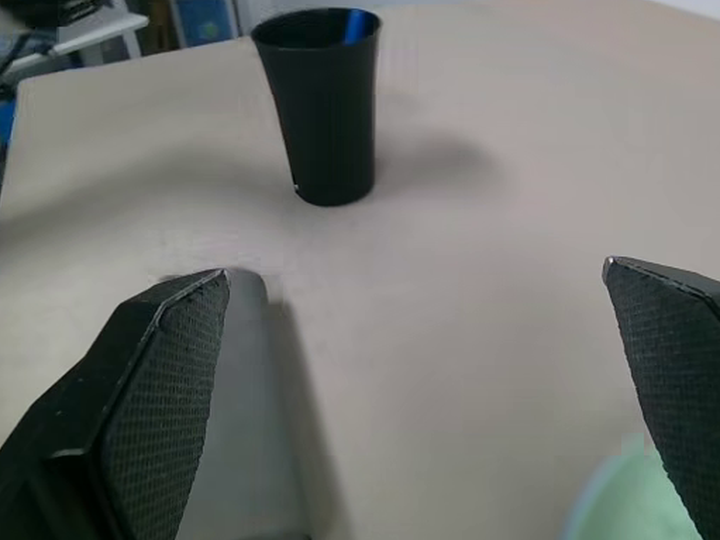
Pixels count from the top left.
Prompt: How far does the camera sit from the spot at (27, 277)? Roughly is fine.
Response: 350 millimetres

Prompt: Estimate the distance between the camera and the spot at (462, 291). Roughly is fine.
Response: 305 millimetres

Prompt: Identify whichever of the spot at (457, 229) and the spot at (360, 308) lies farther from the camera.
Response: the spot at (457, 229)

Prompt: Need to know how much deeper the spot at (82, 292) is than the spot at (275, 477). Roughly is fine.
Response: 124 millimetres

